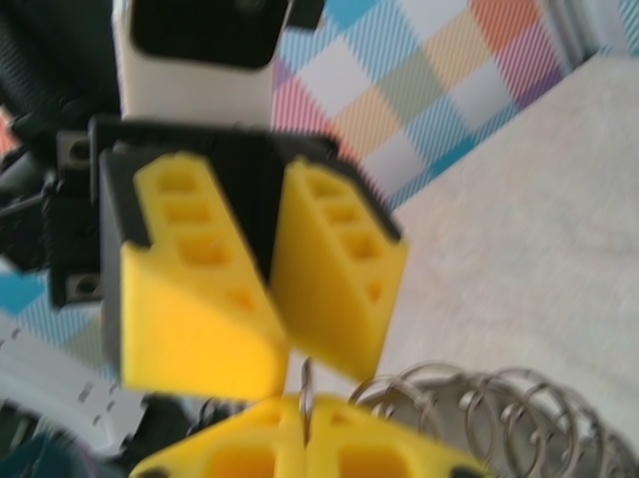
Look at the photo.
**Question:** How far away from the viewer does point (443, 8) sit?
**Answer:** approx. 67 cm

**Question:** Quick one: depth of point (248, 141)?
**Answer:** approx. 14 cm

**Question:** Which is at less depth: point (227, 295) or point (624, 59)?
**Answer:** point (227, 295)

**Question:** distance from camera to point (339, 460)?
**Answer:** approx. 7 cm

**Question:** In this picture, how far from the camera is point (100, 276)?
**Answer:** approx. 15 cm

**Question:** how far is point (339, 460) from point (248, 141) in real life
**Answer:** approx. 10 cm

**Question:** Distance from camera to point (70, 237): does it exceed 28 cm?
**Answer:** no

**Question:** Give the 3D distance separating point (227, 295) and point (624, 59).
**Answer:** approx. 75 cm

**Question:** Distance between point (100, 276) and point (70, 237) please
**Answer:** approx. 2 cm

